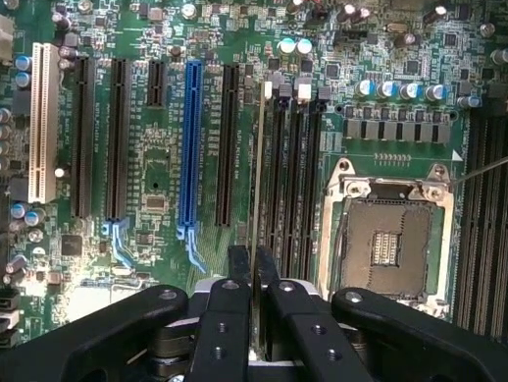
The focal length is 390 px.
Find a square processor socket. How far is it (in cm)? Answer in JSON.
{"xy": [386, 239], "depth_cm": 22.2}
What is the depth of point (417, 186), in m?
0.220
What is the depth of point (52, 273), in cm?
22.0
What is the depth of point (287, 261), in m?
0.221
